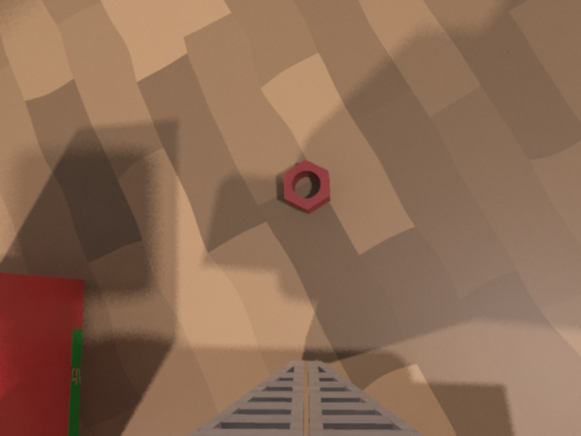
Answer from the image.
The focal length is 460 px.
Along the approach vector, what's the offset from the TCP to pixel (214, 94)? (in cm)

3.7 cm

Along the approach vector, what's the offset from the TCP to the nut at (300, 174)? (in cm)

2.0 cm

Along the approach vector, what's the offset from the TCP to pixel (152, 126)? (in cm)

3.5 cm

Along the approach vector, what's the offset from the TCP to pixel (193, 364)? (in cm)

0.7 cm

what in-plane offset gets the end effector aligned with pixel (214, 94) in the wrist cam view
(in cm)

left: 3.0 cm and up: 7.4 cm

